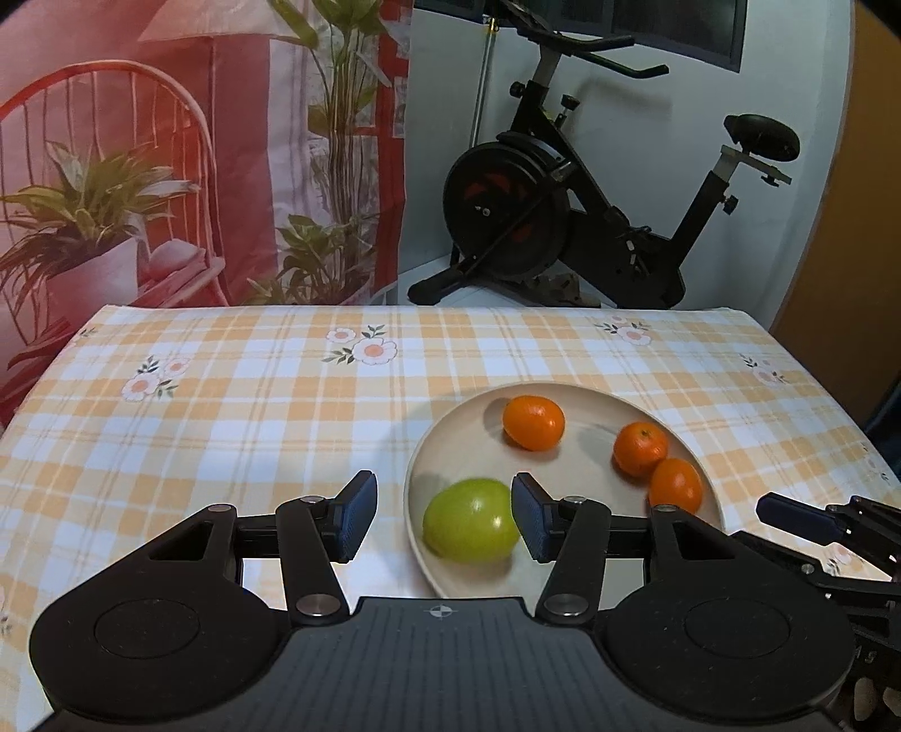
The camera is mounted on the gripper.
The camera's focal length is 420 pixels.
> If a gradient fades the image to black at its bottom edge, which of the exercise bike located at <511, 222> or the orange located at <533, 420> would be dimmed more?
the orange
> Moving straight from the camera at a steady speed, which of the exercise bike located at <511, 222> or the orange located at <533, 420> would be reached later?
the exercise bike
> Applying a synthetic depth-of-field filter focused right near the lens, which would lose less detail, the exercise bike located at <511, 222> or the orange located at <533, 420>?
the orange
